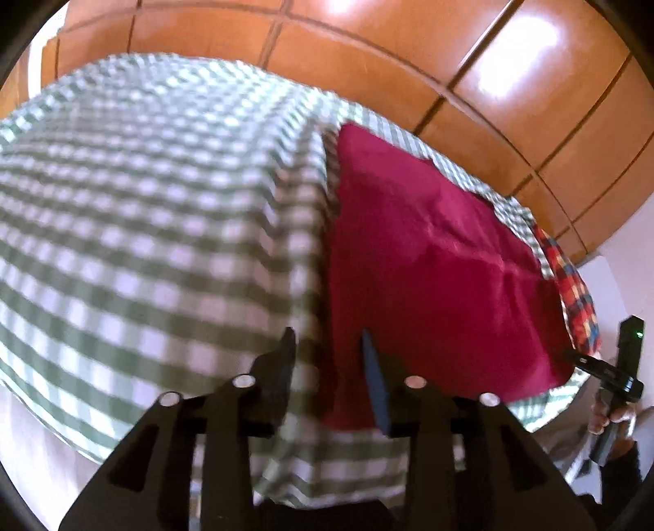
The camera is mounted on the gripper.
depth separation pixel x=202, y=336 to pixel x=404, y=70 ... 0.270 m
distance from pixel x=202, y=336 to pixel x=347, y=219 ... 0.133 m
greater camera distance (pixel x=233, y=171, pixel x=215, y=322) ... pixel x=233, y=171
